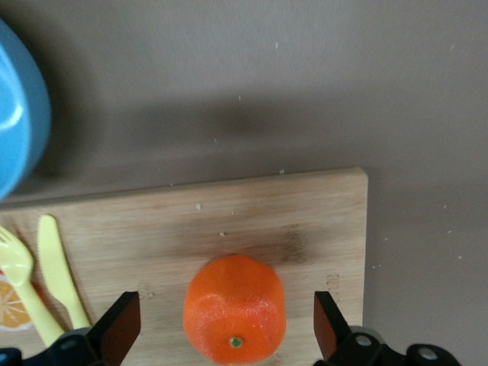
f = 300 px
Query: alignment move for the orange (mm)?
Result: right 3 millimetres, then down 13 millimetres
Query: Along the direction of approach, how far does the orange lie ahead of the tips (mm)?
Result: 14 millimetres
